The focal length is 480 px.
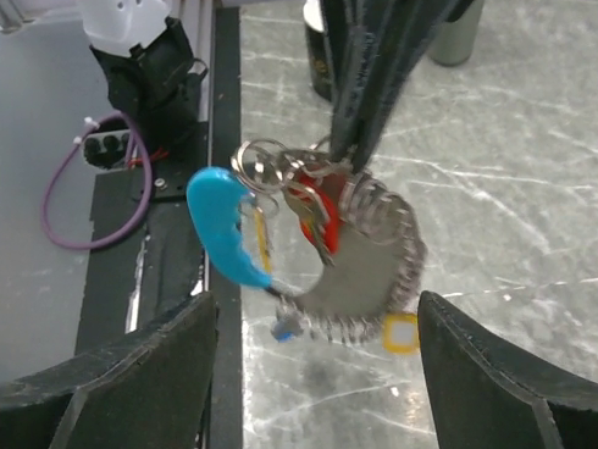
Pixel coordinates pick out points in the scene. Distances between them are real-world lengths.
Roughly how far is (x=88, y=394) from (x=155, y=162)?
0.52 metres

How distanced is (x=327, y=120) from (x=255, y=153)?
41.4 cm

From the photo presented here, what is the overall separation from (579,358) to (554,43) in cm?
44.2

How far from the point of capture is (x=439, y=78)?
614mm

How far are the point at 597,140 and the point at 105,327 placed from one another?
0.57m

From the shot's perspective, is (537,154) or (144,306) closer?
(144,306)

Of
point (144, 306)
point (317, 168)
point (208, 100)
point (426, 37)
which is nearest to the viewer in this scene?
point (426, 37)

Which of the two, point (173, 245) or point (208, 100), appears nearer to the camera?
point (173, 245)

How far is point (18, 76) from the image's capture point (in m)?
0.69

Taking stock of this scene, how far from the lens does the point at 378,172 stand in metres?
0.54

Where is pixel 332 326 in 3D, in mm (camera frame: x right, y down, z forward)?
(18, 54, 250)

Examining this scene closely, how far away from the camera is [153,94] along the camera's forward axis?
48.8 centimetres

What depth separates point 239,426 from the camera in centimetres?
41.0

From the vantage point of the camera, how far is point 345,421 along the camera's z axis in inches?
15.74

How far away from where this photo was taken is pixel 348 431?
1.297ft

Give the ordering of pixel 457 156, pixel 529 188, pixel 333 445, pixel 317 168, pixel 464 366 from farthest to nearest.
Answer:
pixel 457 156 → pixel 529 188 → pixel 333 445 → pixel 317 168 → pixel 464 366

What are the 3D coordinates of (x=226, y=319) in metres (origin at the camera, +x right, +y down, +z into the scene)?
(-0.070, 0.092, 0.467)

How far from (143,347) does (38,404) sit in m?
0.03

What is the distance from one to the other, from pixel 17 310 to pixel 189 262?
172 millimetres

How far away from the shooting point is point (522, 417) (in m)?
0.06

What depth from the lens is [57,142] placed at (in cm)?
60.9

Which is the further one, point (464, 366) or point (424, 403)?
point (424, 403)

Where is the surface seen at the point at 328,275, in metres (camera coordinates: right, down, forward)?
(0.015, 0.025, 0.237)
